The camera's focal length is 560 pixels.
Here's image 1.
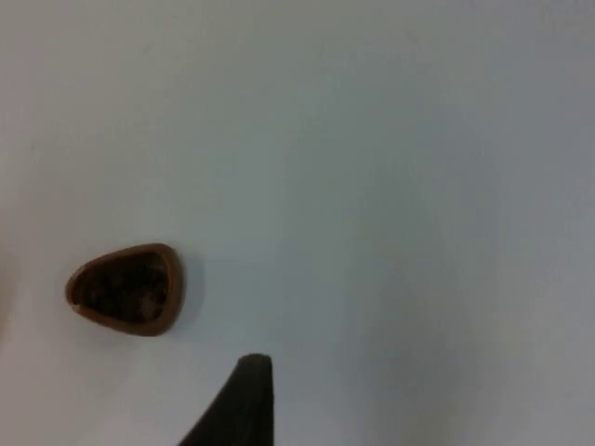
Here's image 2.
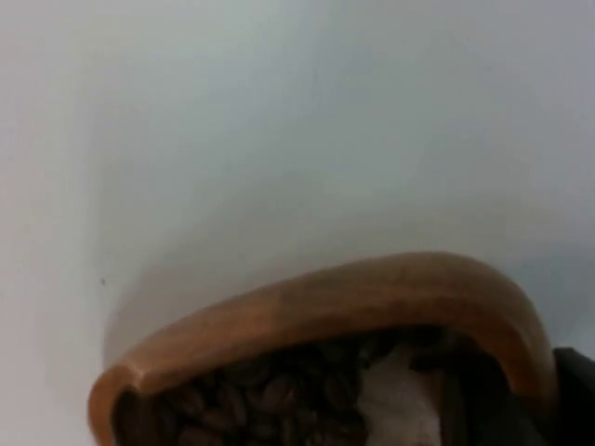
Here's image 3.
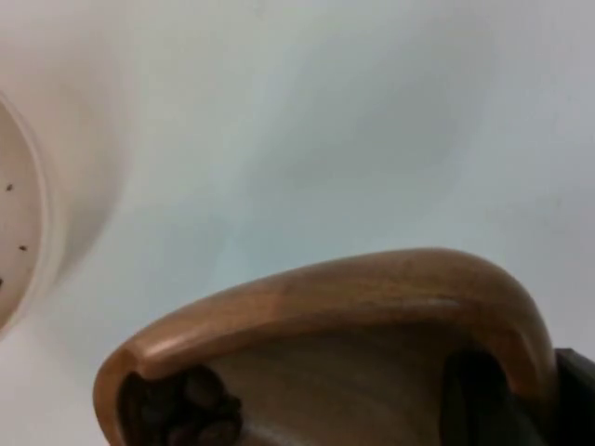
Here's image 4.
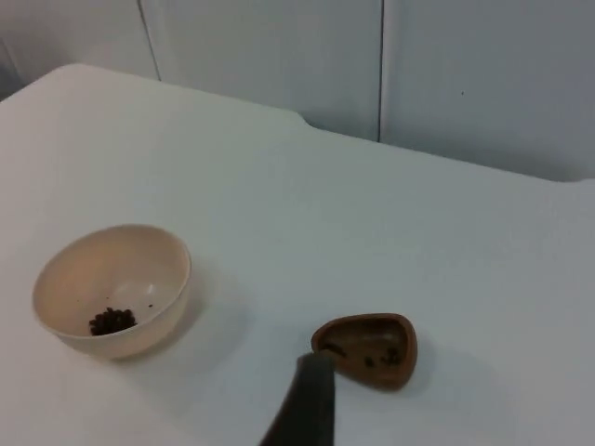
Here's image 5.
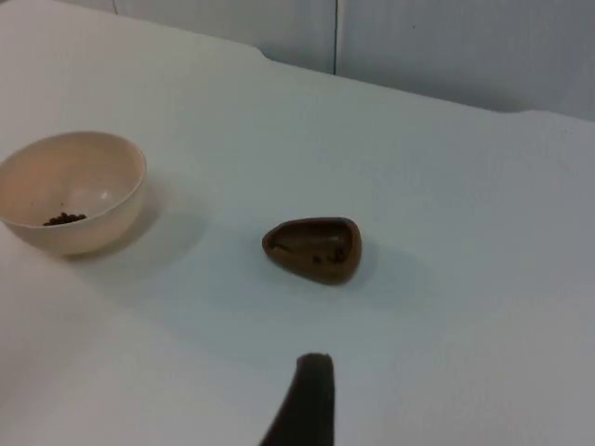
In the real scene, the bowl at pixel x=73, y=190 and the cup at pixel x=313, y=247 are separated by 269 millimeters, point to point.
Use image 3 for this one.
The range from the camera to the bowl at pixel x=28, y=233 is 317 millimeters.
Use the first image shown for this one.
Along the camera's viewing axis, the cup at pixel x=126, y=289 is 474 millimeters out.
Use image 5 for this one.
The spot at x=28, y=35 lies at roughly 905 millimeters from the camera.
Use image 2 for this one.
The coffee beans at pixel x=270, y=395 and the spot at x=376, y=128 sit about 60 millimeters from each other.
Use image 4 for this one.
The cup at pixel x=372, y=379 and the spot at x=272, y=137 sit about 436 millimeters from each other.
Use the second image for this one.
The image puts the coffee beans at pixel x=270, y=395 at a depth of 118 millimeters.
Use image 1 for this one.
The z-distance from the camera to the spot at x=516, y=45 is 549 millimeters.
